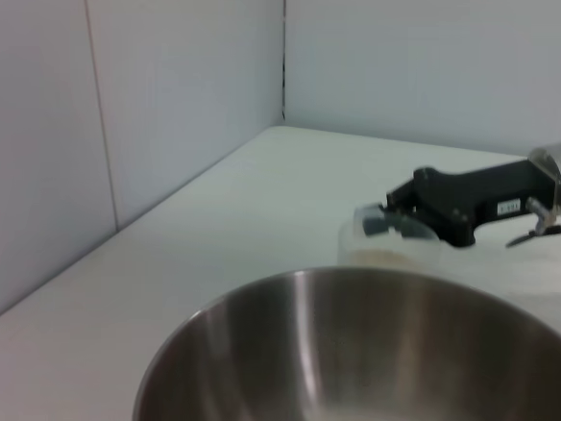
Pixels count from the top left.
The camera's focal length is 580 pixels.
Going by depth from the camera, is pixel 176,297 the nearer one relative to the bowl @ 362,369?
No
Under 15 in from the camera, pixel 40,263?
No
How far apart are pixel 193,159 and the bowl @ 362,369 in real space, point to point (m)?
0.394 m
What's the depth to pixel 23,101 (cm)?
44.8 cm
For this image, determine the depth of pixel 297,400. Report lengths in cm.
35.6 cm
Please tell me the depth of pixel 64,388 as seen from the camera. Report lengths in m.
0.389 m
